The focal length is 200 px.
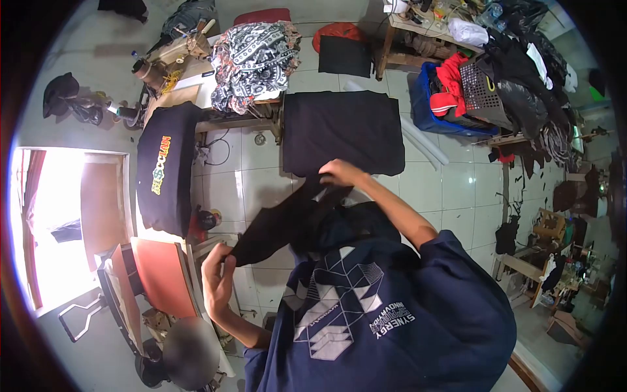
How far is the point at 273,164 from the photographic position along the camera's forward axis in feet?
4.859

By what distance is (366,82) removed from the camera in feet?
4.495

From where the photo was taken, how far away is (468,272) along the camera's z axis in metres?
0.220

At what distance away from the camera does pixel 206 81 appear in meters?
0.753

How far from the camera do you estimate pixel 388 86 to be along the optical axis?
55.75 inches

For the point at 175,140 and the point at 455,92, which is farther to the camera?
the point at 455,92

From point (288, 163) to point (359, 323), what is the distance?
81.6cm

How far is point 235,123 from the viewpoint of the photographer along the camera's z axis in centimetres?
120.5

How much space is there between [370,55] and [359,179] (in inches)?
57.91

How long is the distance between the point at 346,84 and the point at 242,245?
4.792ft

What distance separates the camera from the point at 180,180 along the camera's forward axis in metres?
0.713

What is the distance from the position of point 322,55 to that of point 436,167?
4.420 feet

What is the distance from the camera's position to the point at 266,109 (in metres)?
1.086

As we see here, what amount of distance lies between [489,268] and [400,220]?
2.230m

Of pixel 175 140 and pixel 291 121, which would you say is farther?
pixel 291 121

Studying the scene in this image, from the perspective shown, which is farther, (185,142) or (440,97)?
(440,97)

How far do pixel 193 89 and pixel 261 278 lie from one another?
1502 mm

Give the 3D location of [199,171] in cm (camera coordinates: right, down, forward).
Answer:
(-105.1, -21.5, 150.8)

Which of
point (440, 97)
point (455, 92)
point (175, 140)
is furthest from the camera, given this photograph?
point (440, 97)

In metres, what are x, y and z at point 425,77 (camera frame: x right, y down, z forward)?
(0.717, -0.803, 1.042)

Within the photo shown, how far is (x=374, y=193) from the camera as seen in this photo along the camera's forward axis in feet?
1.640

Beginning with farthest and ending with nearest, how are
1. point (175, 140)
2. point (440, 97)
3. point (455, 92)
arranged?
point (440, 97), point (455, 92), point (175, 140)

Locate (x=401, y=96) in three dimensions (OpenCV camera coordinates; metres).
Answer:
(0.670, -0.828, 1.411)
